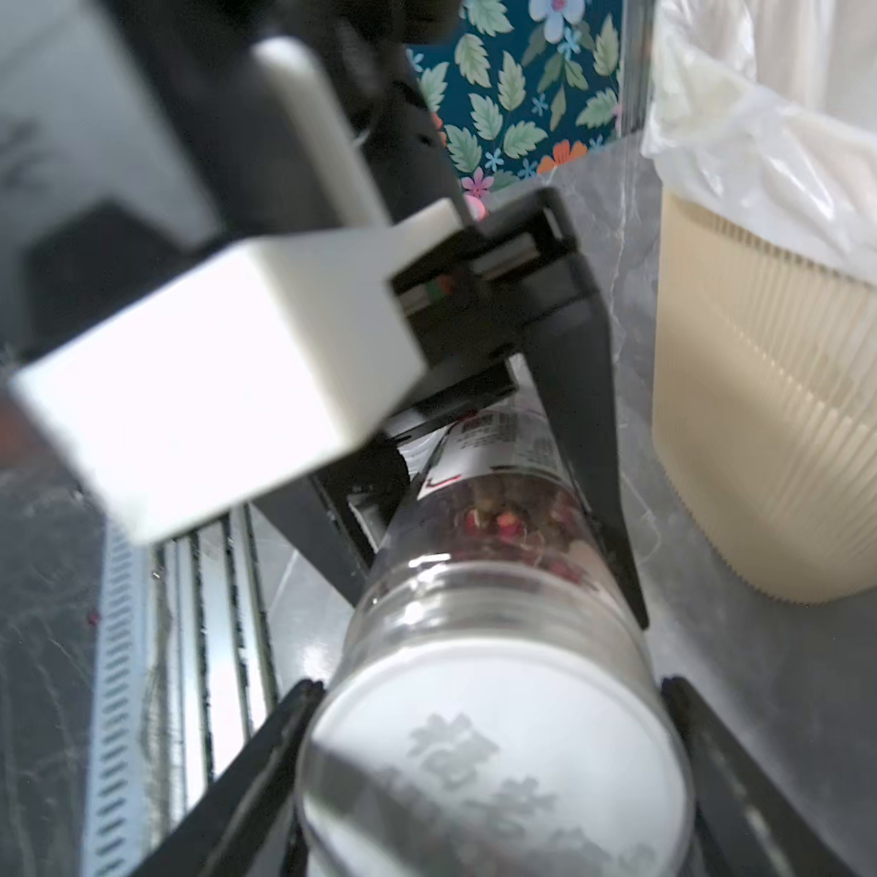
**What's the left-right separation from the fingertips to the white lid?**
right: 0.7 centimetres

